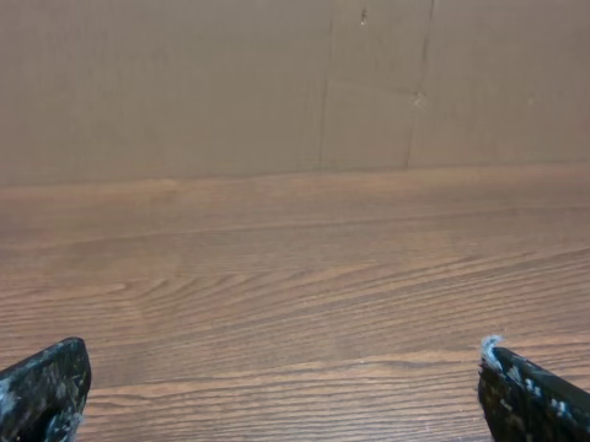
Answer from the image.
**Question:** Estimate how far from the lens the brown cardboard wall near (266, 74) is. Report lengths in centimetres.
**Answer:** Looks like 56 centimetres.

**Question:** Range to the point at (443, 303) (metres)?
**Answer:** The camera is 0.37 metres from the point at (443, 303).

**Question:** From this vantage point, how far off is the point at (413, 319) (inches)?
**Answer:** Around 14 inches.

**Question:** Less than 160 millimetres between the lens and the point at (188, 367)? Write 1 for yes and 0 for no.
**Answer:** 0

